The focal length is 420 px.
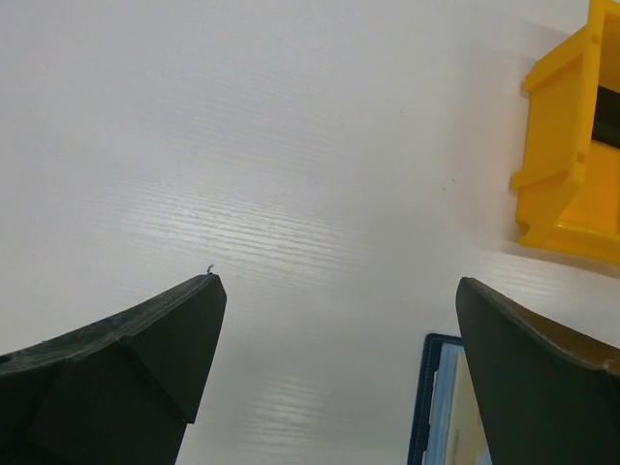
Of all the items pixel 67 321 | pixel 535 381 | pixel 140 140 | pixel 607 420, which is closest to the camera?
pixel 607 420

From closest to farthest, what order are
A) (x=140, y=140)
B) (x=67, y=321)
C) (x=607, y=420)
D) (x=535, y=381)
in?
(x=607, y=420) → (x=535, y=381) → (x=67, y=321) → (x=140, y=140)

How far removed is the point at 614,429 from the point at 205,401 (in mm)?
270

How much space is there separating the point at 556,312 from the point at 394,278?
14.3cm

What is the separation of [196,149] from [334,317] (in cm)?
15.4

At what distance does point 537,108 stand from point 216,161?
0.26m

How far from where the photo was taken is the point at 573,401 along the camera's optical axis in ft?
0.21

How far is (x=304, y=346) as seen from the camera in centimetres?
29.7

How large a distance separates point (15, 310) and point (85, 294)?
40 millimetres

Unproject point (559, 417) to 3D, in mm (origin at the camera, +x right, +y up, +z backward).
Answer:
(44, -33, -69)

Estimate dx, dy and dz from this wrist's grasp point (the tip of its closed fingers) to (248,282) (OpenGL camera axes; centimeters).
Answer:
(-5.2, -1.7, -14.9)

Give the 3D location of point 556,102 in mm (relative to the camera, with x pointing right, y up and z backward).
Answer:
(188, 99, -302)

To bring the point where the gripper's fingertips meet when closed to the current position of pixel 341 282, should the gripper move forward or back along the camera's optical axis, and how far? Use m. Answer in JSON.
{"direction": "forward", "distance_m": 0.157}

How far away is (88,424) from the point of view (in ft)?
0.26

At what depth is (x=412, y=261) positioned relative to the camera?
315mm

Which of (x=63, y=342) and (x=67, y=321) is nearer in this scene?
(x=63, y=342)

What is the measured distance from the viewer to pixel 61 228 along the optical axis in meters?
0.29

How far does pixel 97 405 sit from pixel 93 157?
0.25 m

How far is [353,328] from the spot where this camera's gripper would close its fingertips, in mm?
163

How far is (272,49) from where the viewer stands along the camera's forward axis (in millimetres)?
323

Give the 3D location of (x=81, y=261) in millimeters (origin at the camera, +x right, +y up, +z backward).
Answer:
(-147, -19, -287)

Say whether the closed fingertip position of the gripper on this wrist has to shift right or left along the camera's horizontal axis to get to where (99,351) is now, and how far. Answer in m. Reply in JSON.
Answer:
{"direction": "left", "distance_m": 0.050}

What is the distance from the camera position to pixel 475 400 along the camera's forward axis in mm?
306

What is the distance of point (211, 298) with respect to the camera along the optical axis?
141mm

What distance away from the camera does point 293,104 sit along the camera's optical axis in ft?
1.05

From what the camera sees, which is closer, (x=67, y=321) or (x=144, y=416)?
(x=144, y=416)

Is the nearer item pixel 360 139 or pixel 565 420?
pixel 565 420
